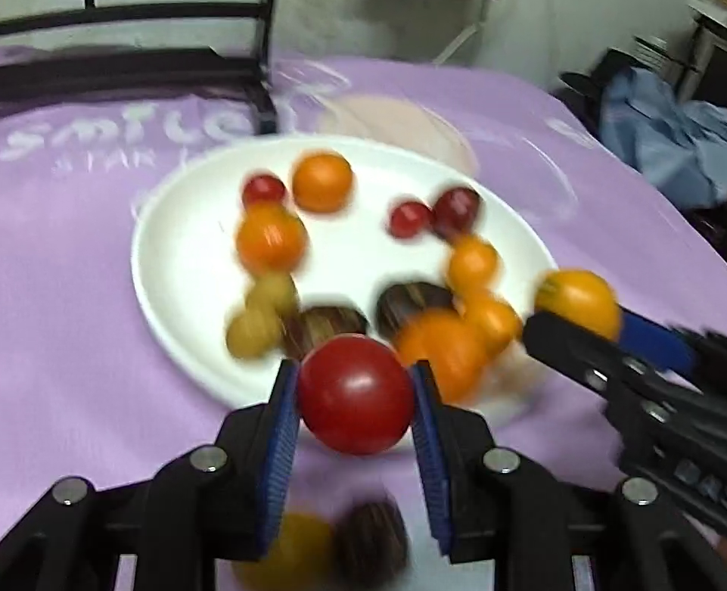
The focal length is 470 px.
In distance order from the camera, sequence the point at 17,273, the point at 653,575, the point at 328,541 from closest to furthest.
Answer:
1. the point at 653,575
2. the point at 328,541
3. the point at 17,273

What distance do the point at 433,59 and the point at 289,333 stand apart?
3.631 feet

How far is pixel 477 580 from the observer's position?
173 mm

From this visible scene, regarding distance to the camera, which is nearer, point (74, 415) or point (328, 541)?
point (328, 541)

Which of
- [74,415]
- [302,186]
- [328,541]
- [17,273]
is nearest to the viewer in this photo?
[328,541]

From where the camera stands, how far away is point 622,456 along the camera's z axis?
10.7 cm

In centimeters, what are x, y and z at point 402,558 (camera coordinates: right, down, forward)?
(1.5, 10.1, 15.9)

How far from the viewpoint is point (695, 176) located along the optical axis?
2.730ft

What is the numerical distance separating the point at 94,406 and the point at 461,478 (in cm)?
18.3

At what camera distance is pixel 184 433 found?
0.195 meters

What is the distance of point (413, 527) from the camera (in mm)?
187

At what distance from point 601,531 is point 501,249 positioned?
10.57 inches

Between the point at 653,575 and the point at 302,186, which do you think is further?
the point at 302,186

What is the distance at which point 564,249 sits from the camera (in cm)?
35.2

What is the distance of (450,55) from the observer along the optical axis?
109.7 centimetres

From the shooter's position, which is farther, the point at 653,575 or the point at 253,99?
the point at 253,99

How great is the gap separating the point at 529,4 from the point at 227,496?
4.476 feet

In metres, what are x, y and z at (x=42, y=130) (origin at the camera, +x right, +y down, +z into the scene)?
(-0.295, -0.145, 0.334)

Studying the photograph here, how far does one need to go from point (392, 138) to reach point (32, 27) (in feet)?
1.202

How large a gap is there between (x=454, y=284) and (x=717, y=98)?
148.4 centimetres

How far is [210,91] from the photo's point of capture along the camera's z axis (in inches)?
16.91

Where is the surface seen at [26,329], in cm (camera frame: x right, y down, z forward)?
(-18.2, 2.3, 20.5)

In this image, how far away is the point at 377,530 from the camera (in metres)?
0.153
